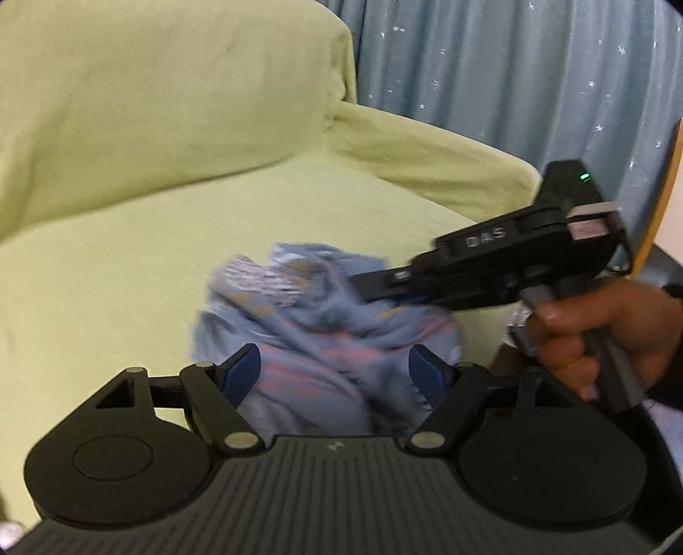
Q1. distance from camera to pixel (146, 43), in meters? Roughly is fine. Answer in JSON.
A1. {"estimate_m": 0.29}

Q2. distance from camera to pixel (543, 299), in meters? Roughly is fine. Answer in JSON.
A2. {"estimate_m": 0.18}

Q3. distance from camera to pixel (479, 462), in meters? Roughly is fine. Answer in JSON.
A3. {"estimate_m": 0.05}

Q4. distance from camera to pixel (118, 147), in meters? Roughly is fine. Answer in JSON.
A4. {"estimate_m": 0.34}

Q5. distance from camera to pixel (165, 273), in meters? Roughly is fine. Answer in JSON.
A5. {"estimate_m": 0.33}

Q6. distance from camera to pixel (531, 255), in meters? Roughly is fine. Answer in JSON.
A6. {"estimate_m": 0.17}

